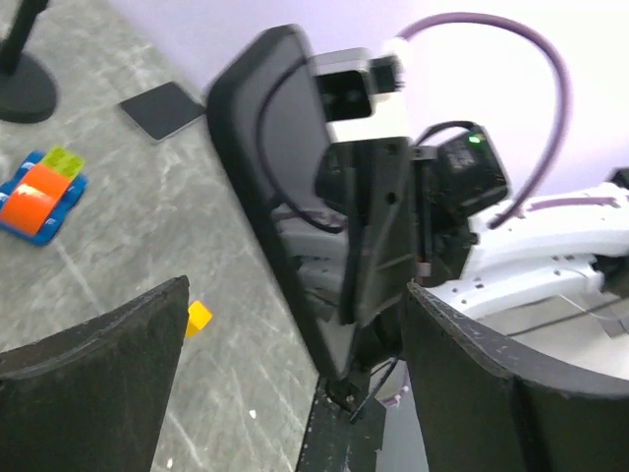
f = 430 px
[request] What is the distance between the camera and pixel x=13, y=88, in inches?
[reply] 17.3 inches
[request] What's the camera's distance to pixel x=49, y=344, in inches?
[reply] 3.5 inches
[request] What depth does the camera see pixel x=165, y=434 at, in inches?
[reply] 15.0 inches
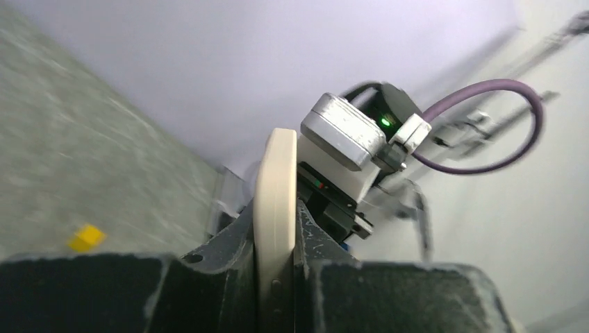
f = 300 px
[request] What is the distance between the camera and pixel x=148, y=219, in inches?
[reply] 20.3 inches
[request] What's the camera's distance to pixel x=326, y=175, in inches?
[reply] 7.9 inches
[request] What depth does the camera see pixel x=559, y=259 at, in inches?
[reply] 61.1 inches
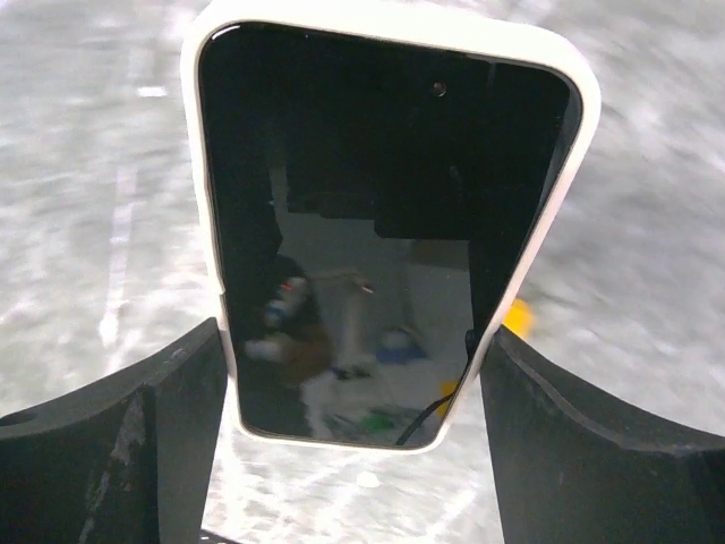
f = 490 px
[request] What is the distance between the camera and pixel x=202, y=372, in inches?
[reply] 4.6 inches
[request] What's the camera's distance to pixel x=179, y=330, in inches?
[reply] 11.3 inches
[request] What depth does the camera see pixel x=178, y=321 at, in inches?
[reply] 11.3 inches
